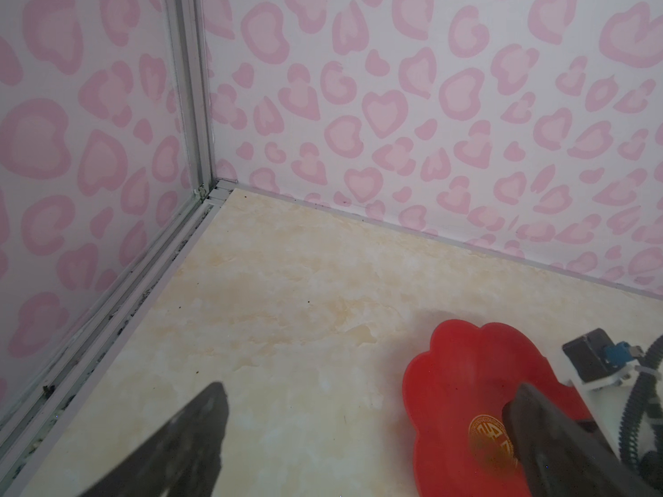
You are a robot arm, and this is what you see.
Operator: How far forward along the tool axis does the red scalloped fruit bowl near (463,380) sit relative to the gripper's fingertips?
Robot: 20.5cm
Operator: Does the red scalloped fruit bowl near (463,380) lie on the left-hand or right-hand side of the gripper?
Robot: right
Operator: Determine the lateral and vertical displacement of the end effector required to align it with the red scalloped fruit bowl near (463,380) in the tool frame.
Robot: 12.9cm right, then 25.6cm down
